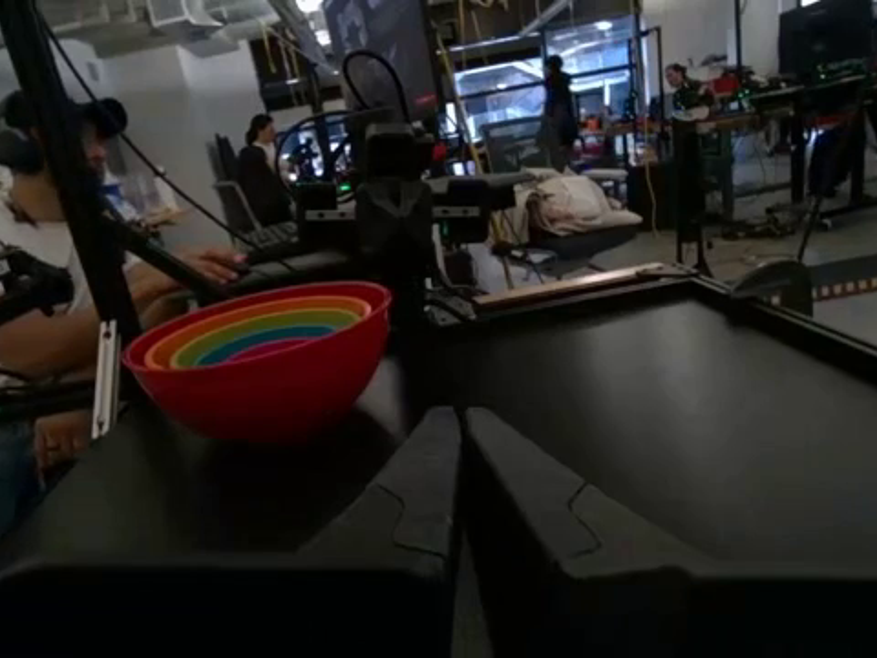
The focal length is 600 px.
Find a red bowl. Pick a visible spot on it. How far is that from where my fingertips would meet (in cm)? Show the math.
Where the fingertips would meet: at (456, 433), depth ≈ 10.9 cm
Red bowl: at (267, 399), depth ≈ 47.0 cm
Ahead = object depth − fingertip depth = 47.0 − 10.9 = 36.1 cm
Right of the fingertips ≈ -11.4 cm
Down from the fingertips ≈ 3.4 cm
Distance = √(ahead² + right² + down²) = √(36.1² + (-11.4)² + 3.4²) = 38.0 cm
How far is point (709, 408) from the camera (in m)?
0.472
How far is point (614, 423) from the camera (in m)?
0.478
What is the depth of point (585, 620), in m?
0.050
